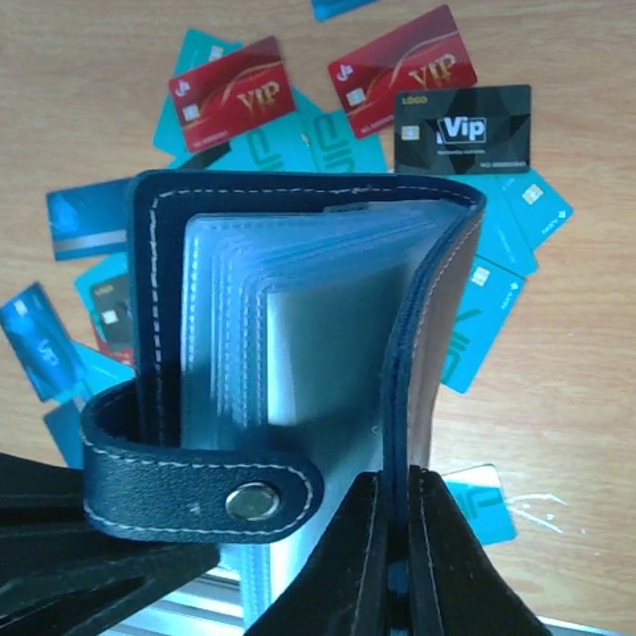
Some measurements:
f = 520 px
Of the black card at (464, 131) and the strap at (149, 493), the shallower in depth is the strap.
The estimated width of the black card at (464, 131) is 2.1 in.
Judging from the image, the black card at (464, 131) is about 3.3 in long.
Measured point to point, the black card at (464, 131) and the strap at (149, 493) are 11.4 in apart.
